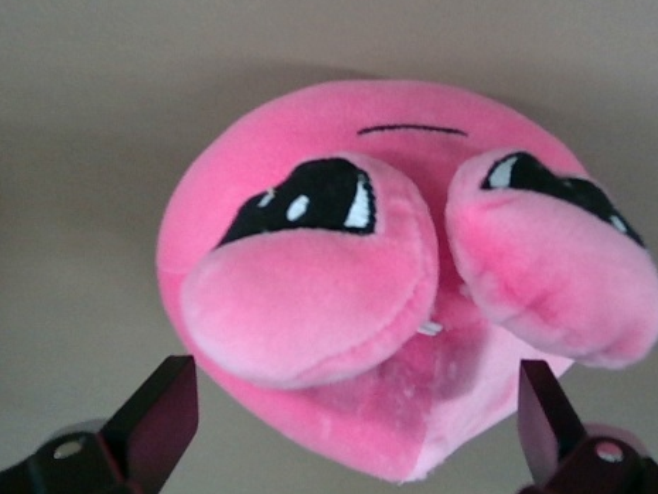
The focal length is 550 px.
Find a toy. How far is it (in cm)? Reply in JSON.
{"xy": [378, 242], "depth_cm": 13.1}
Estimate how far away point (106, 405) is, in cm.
33.9
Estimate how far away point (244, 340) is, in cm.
11.7
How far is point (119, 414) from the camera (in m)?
0.12
